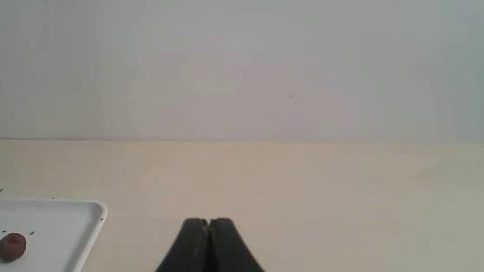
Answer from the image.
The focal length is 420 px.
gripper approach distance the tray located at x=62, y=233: 30cm
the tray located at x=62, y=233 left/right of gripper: left
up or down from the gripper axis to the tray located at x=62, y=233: down
